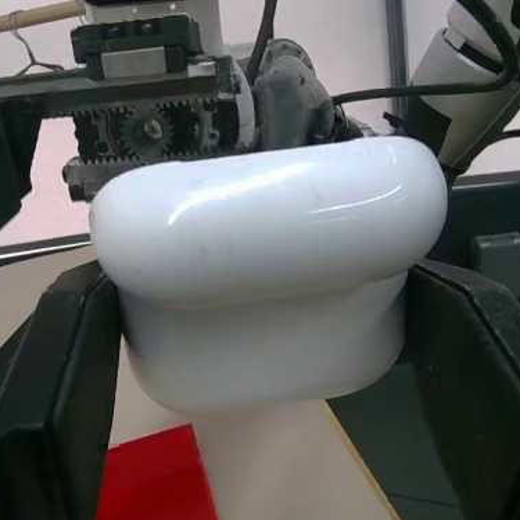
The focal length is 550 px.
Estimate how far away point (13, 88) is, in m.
0.157
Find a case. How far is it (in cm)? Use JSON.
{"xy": [262, 272], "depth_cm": 7.8}
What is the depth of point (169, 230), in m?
0.076
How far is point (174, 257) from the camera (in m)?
0.076
